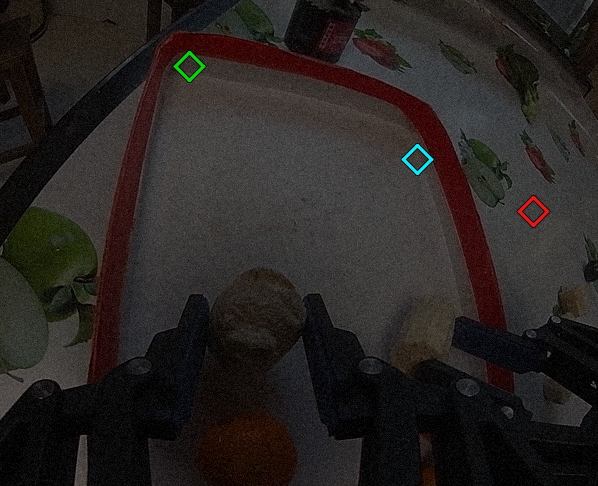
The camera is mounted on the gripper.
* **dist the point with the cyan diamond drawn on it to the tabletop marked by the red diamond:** 7 inches
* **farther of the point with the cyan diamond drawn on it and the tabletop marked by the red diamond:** the tabletop marked by the red diamond
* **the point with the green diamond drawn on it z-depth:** 7 inches
